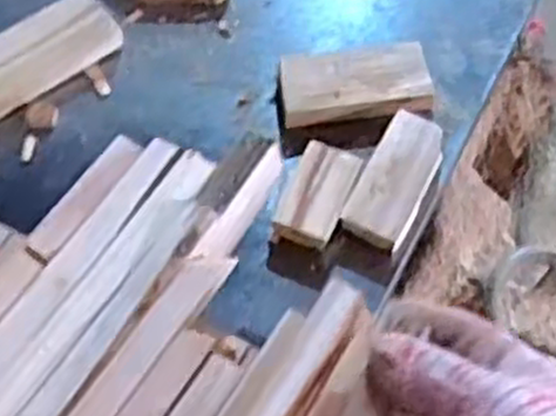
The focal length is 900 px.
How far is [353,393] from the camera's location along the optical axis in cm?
39.8

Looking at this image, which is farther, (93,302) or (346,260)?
(346,260)

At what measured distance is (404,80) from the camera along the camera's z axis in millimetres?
612

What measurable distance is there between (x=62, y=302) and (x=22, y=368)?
0.035 m

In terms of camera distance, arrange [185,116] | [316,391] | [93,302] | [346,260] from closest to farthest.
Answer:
1. [316,391]
2. [93,302]
3. [346,260]
4. [185,116]

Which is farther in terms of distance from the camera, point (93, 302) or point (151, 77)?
point (151, 77)

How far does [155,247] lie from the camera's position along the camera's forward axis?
452 millimetres

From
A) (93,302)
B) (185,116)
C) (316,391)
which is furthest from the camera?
(185,116)

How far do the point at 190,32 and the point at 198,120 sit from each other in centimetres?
8.2

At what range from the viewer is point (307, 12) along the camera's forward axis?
68.0 cm

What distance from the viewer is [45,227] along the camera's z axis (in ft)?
1.525

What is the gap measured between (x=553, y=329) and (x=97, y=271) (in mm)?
358

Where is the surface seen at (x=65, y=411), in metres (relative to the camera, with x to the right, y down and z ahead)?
(-0.096, 0.092, 0.415)

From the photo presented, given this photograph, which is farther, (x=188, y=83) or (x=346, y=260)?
(x=188, y=83)

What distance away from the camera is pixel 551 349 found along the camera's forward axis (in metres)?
0.649

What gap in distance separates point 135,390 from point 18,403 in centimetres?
5.3

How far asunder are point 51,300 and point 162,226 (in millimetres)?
64

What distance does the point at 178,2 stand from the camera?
0.674m

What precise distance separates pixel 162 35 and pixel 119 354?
307mm

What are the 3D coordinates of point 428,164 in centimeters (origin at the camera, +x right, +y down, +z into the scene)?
(9.8, -2.8, 58.0)

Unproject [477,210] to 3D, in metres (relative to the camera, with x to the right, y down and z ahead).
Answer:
(0.151, 0.002, 0.668)

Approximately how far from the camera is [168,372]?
0.422 meters

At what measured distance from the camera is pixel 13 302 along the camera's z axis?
0.441 metres
